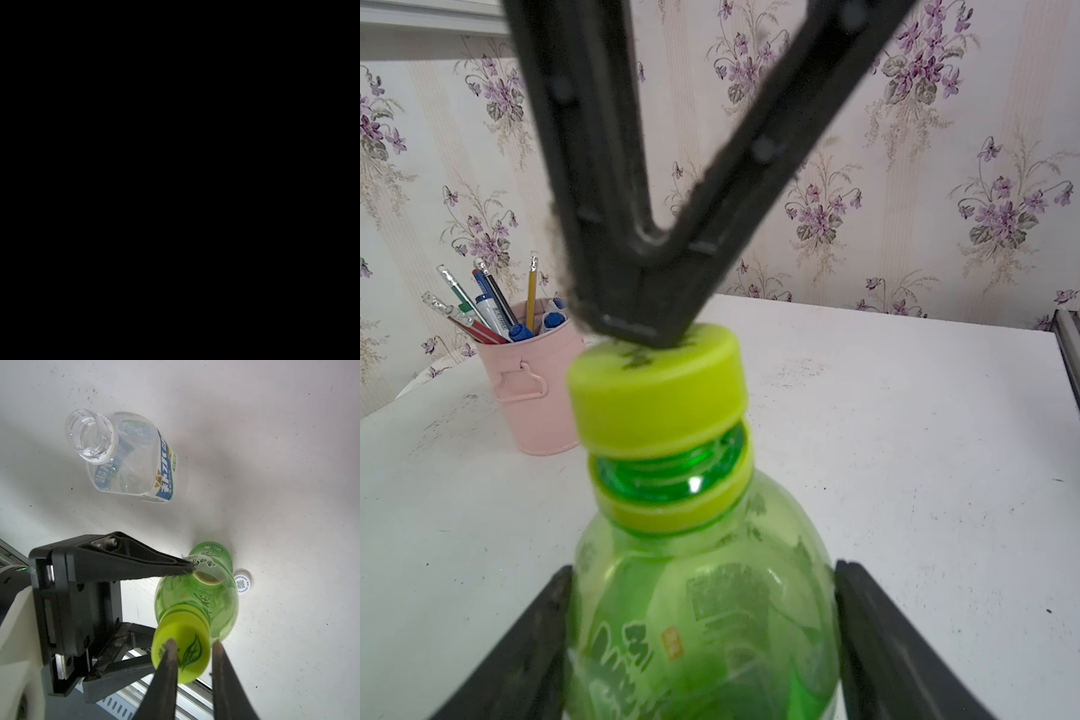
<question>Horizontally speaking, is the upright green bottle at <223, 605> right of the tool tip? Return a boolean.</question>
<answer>true</answer>
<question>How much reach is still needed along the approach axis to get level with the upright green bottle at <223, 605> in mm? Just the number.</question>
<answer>48</answer>
